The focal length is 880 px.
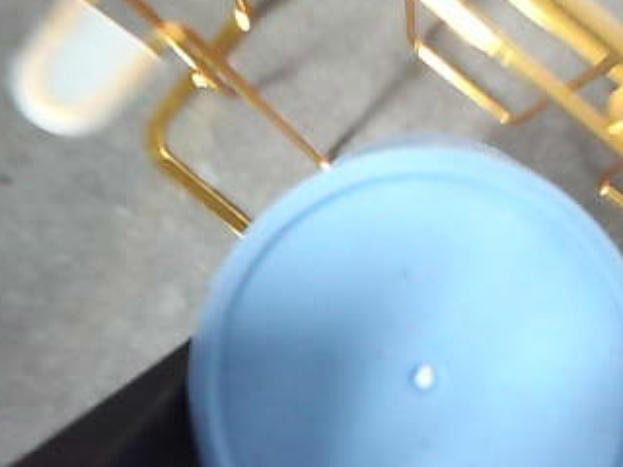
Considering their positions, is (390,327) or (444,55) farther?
(444,55)

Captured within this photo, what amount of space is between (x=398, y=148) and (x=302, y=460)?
0.129 ft

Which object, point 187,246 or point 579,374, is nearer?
point 579,374

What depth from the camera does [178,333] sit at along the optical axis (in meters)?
0.313

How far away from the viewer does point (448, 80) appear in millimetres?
306

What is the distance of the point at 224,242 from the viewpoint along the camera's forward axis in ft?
1.025

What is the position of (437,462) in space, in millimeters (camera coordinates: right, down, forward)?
(15, 27, 107)

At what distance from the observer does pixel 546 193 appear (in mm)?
104

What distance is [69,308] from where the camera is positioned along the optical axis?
1.040 ft

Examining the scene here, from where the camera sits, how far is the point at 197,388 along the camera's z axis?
10.9cm

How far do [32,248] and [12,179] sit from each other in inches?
0.98

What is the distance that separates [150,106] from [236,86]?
4.4cm

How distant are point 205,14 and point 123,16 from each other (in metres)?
0.028

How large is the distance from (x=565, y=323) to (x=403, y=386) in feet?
0.069

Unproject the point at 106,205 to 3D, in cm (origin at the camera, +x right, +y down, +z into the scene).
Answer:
(-7.0, -1.0, 31.7)

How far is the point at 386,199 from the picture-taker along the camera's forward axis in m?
0.108

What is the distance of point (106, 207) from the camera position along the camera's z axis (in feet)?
1.039

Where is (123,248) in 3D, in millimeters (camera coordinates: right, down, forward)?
(-64, 5, 316)

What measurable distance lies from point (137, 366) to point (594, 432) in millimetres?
231

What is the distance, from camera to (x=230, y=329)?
11.1cm

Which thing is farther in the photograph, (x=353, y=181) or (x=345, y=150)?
(x=345, y=150)
